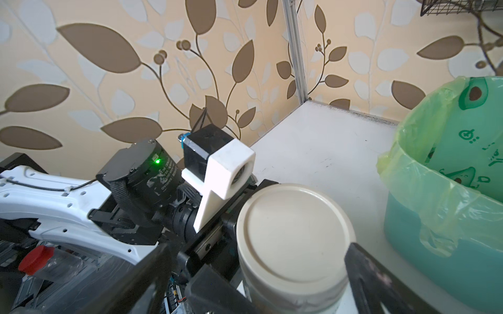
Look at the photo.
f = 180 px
The estimated depth of the round beige lid from the camera is 119 mm.
For the fingers to line up with the round beige lid, the hand should shift 27 mm right.
